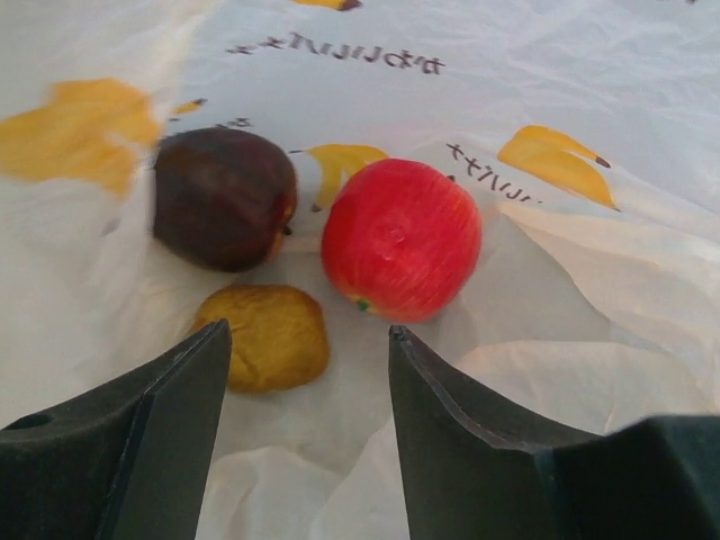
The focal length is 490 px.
Operator: From the camera, which is not to the left of the other, the dark maroon fruit at 222,215 or the red apple? Return JSON.
Robot: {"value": "the red apple"}
Operator: Starting at the dark maroon fruit at 222,215 in the picture, which direction, right or left, leads horizontally to the red apple? Return JSON.
Robot: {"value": "right"}
